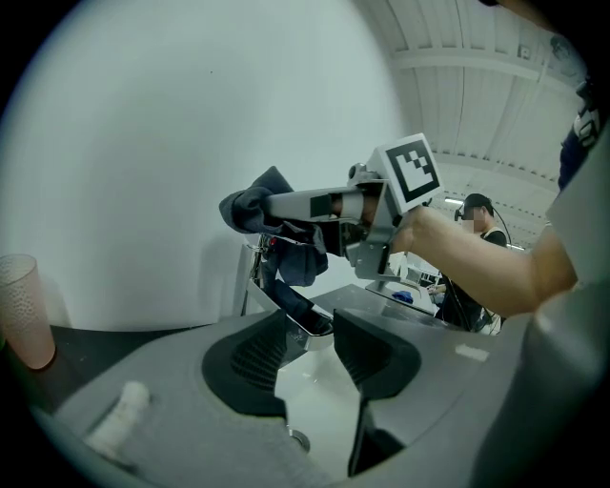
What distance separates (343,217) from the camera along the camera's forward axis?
140 millimetres

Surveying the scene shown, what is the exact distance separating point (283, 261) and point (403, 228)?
14.3 cm

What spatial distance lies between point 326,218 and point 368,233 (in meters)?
0.043

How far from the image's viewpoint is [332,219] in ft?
0.456

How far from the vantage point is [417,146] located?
0.102m

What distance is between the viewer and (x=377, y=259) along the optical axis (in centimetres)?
15.1

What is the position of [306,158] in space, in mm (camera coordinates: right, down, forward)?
(0, -180, 282)

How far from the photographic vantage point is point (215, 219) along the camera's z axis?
0.185m

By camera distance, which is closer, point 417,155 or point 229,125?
point 417,155

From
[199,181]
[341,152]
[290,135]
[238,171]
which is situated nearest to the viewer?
[199,181]

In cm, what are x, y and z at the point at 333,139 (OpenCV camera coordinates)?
(7.1, -27.2, 33.0)

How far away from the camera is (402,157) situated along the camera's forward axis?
10.4 centimetres

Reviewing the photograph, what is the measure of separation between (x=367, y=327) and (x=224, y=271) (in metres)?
0.219

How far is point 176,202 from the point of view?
0.459ft

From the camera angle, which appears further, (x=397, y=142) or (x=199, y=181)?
(x=199, y=181)

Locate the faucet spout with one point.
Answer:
(291, 304)

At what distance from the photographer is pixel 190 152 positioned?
0.133 m

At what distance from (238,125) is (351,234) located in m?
0.228
